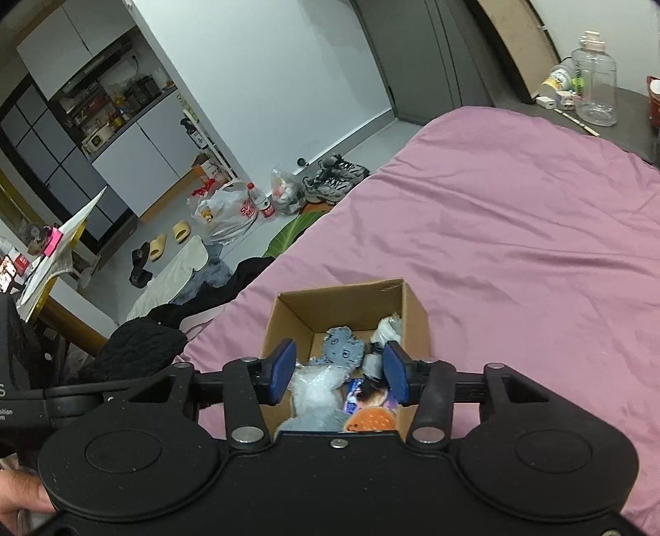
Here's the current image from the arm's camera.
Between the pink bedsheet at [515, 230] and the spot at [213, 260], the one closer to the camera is the pink bedsheet at [515, 230].
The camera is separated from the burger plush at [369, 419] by 23.0 cm.
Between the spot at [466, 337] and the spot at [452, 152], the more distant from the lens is the spot at [452, 152].
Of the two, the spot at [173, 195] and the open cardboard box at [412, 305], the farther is the spot at [173, 195].
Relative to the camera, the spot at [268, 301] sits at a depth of 47.7 cm.
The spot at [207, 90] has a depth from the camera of 102.1 cm.
